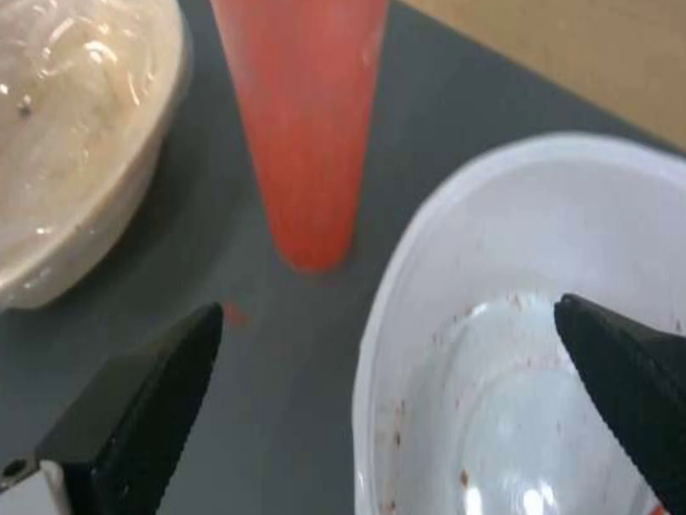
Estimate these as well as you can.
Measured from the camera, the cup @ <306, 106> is 169 mm away.
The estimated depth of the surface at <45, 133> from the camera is 281 mm.
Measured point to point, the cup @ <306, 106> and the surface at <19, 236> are 212 mm apart.
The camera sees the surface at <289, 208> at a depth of 224 mm.
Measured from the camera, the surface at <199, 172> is 305 mm away.
